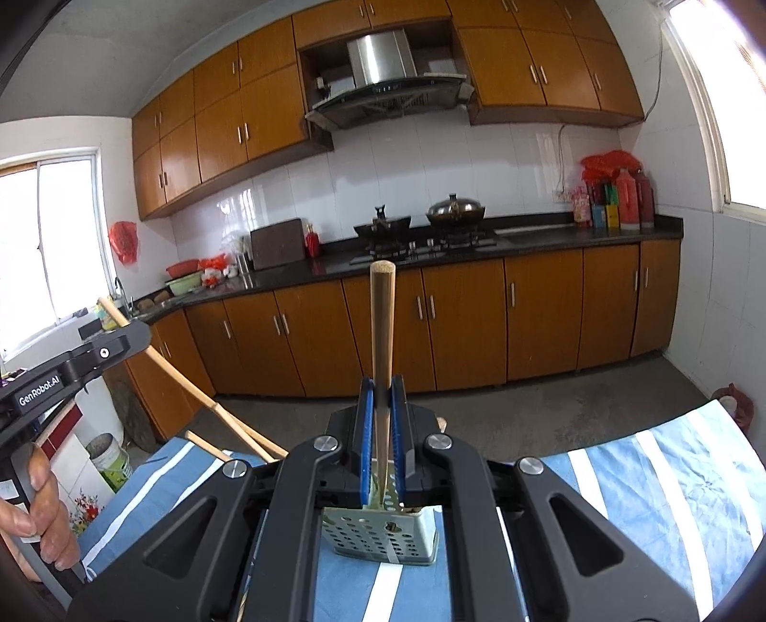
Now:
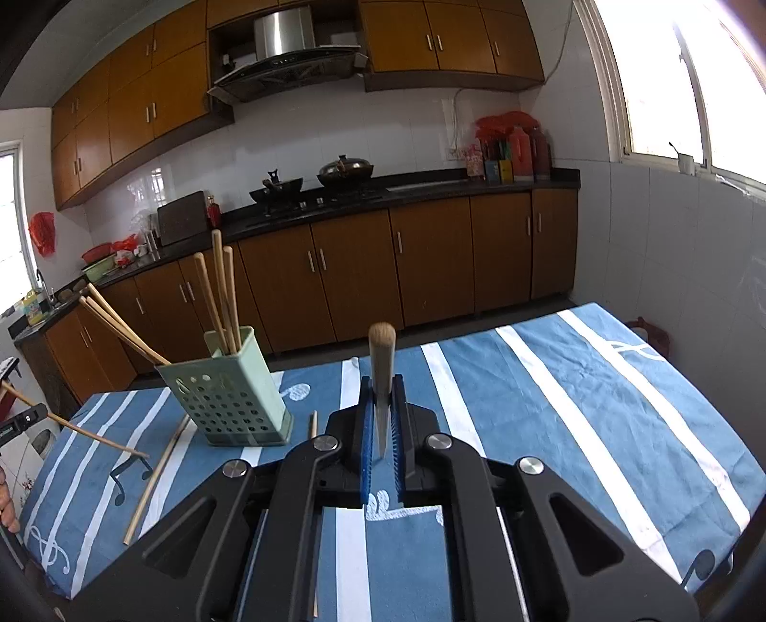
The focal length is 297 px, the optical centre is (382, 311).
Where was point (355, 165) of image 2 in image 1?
[468, 207]
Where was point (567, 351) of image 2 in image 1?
[694, 463]
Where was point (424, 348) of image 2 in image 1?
[572, 456]
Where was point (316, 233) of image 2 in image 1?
[427, 279]
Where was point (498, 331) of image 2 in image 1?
[638, 436]
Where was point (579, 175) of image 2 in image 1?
[682, 225]
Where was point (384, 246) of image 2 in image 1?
[497, 297]
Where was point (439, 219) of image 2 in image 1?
[553, 272]
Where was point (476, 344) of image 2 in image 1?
[619, 453]
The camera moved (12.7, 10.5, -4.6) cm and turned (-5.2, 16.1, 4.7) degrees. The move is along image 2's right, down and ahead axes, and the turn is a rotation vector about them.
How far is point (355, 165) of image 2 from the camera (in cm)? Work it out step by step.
Same point in image 1: (468, 207)
Lens distortion: too large to triangulate
Depth by eye ≈ 141.0 cm
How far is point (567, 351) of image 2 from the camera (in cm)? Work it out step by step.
Same point in image 1: (694, 463)
Lens distortion: too large to triangulate
Depth by eye ≈ 38.2 cm
